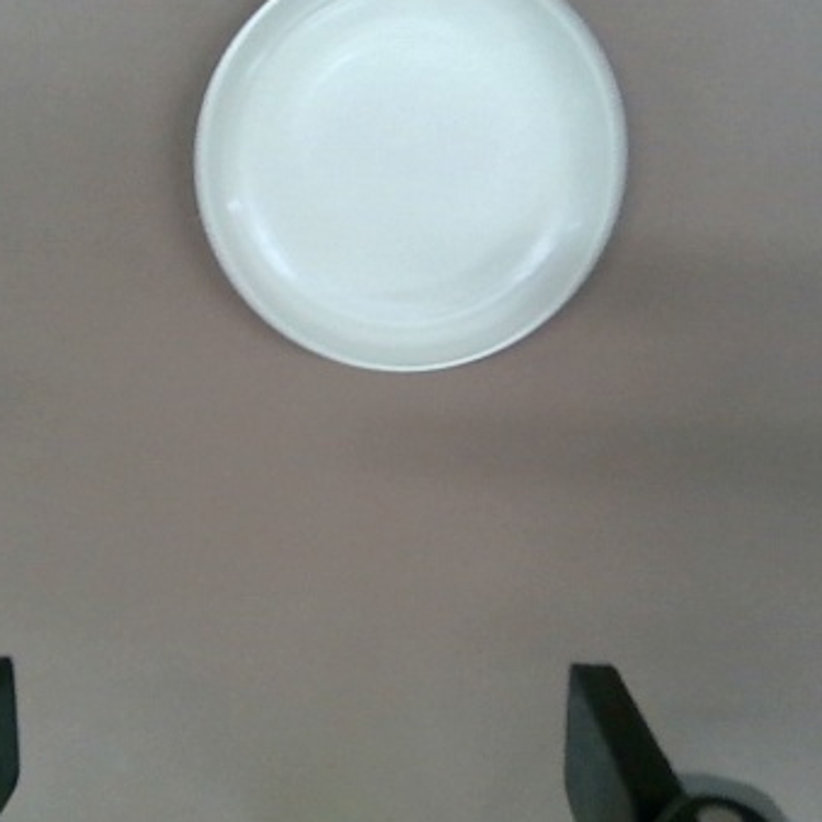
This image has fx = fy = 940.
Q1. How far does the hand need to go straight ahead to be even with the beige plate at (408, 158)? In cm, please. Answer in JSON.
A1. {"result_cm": 31}

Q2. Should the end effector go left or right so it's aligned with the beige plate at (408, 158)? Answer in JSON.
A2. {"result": "right"}

